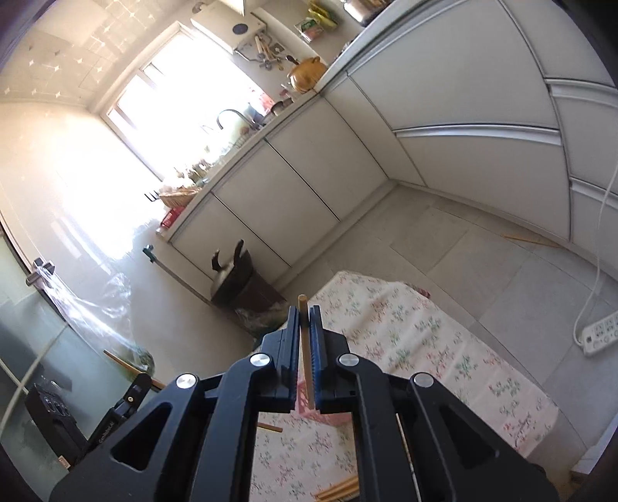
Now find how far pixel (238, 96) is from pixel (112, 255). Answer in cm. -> 141.9
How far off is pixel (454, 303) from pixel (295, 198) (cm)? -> 95.3
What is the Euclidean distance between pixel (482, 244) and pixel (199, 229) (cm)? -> 135.3
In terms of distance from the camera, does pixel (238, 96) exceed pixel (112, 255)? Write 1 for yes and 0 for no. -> 1
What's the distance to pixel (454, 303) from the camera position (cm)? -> 63.1
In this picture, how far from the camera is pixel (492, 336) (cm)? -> 46.5
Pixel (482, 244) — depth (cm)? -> 67.1
